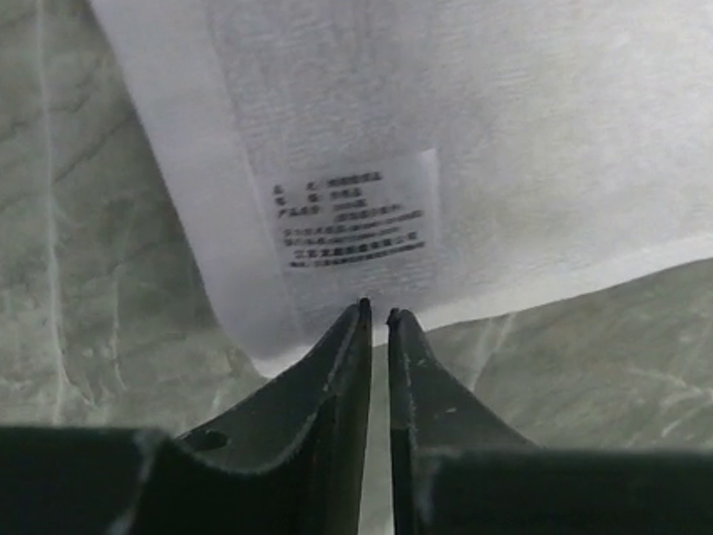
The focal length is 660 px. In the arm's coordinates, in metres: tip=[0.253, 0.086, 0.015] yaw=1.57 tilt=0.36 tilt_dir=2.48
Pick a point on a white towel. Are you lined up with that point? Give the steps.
White towel: at (616, 58)
Spot straight below the gripper: (373, 298)
Offset right in the image ≈ 0.049 m
Offset up in the image ≈ 0.056 m
Image right, in the arm's axes = (cos(yaw), sin(yaw)) = (cos(1.57), sin(1.57)) = (0.001, 1.000)
Image up, in the arm's axes = (-sin(yaw), cos(yaw)) = (-1.000, 0.001)
Move = offset right × image right + offset up × image up = 0.049 × (0.001, 1.000) + 0.056 × (-1.000, 0.001) = (-0.056, 0.049) m
New position = tip + move = (0.253, 0.086) + (-0.056, 0.049) = (0.197, 0.135) m
Distance to move = √((-0.056)² + 0.049²) = 0.074 m
Lined up (within 0.02 m)? 0.074 ≥ 0.02, so no
